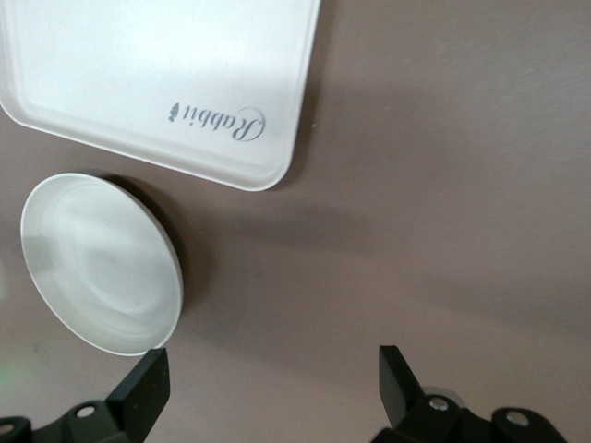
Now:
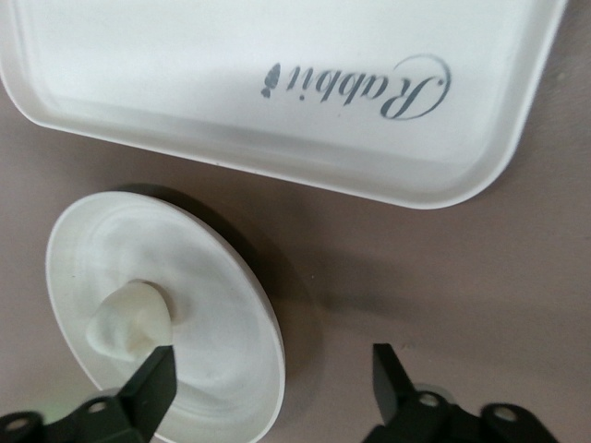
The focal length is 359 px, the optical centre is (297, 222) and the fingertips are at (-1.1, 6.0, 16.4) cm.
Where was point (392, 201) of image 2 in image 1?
[238, 186]
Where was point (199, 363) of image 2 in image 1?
[130, 296]
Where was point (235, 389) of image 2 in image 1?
[155, 312]
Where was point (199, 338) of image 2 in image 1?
[131, 278]
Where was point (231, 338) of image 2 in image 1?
[152, 276]
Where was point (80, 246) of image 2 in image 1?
[47, 212]
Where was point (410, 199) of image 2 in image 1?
[247, 185]
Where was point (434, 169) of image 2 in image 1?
[260, 169]
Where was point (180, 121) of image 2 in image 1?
[119, 130]
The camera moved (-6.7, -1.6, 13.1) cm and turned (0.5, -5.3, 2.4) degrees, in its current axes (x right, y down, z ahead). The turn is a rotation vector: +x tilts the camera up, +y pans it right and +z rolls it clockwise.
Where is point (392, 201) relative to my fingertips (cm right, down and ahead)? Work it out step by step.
Same point in image 1: (238, 186)
Lens distortion: small
With the camera's turn undone = (238, 186) rotated by (-0.5, 5.3, -2.4) degrees = (270, 191)
Disparity in x = 270 − 392 = -122 px
Pixels from centre = 270 − 297 = -27 px
Depth = (focal length × move right − pixels from centre × move ahead) / disparity = (359 × (-6.7) − (-27) × 13.1) / (-122) = (-2405.3 − (-353.7)) / (-122) = -2051.6 / (-122) = 16.8 cm
Right of the camera = (x − centre x) × depth / focal length = (392 − 297) × 16.8 / 359 = 4.4 cm
Down from the camera = (y − centre y) × depth / focal length = (201 − 222) × 16.8 / 359 = -1.0 cm
Offset = (right, down, depth) − fingertips = (4.4, -1.0, 16.8) − (-1.1, 6.0, 16.4) = (5.5, -7.0, 0.4) cm
Between the fingers? no
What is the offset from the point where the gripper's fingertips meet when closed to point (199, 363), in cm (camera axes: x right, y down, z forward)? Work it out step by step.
Same point in image 1: (130, 296)
Lens distortion: small
With the camera's turn undone = (130, 296) rotated by (-0.5, 5.3, -2.4) degrees = (172, 302)
Disparity in y = 302 − 363 = -61 px
Pixels from centre = 302 − 222 = 80 px
Depth = (focal length × move down − pixels from centre × move ahead) / disparity = (359 × (-1.6) − 80 × 13.1) / (-61) = (-574.4 − 1048) / (-61) = -1622.4 / (-61) = 26.6 cm
Right of the camera = (x − centre x) × depth / focal length = (199 − 297) × 26.6 / 359 = -7.3 cm
Down from the camera = (y − centre y) × depth / focal length = (363 − 222) × 26.6 / 359 = 10.4 cm
Offset = (right, down, depth) − fingertips = (-7.3, 10.4, 26.6) − (-1.1, 6.0, 16.4) = (-6.2, 4.4, 10.2) cm
Between the fingers? no
